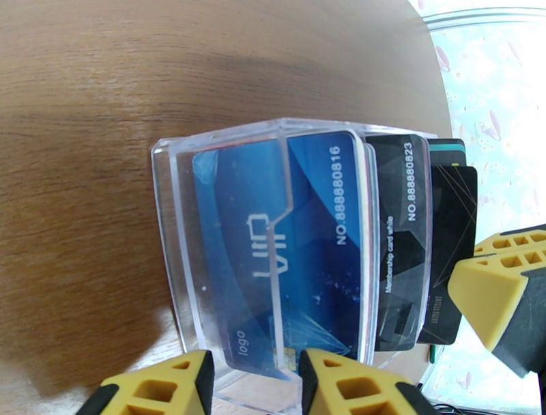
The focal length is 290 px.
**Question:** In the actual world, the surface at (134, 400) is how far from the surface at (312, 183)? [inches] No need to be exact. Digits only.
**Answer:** 3

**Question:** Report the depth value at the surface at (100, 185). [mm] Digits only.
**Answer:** 80

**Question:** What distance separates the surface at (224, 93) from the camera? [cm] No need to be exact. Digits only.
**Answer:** 11

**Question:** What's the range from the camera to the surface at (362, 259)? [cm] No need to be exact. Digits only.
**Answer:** 7

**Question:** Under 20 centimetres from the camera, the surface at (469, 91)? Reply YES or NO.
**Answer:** NO

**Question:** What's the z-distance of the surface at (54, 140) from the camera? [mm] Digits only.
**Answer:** 68

